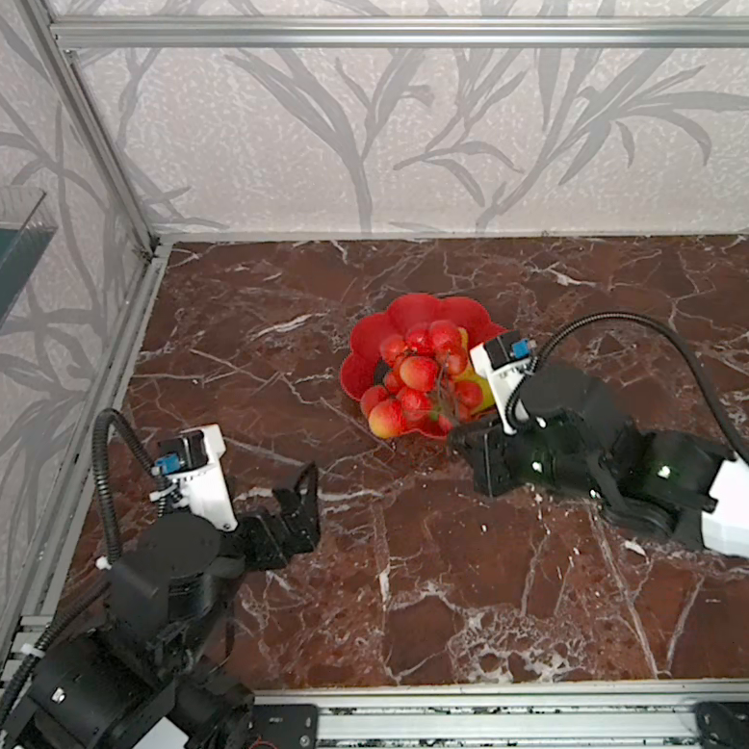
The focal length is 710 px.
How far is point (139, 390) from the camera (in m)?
1.047
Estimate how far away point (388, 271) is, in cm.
120.2
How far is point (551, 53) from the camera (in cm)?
101.9
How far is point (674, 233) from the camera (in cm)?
126.8
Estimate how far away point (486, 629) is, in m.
0.835
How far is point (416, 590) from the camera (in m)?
0.861
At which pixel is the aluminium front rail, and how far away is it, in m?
(411, 745), 0.768 m
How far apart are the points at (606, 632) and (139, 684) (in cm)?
53.7
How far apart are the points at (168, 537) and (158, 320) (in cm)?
68.5
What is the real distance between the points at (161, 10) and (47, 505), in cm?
69.7
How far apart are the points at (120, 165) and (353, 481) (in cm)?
63.3
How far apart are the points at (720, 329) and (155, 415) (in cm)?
86.3
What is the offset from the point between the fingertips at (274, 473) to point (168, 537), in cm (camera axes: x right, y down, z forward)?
-2.6, -0.3, -20.3
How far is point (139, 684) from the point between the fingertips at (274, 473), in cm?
24.5
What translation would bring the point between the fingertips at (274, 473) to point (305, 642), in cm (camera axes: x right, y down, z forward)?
0.9, 22.3, 10.6
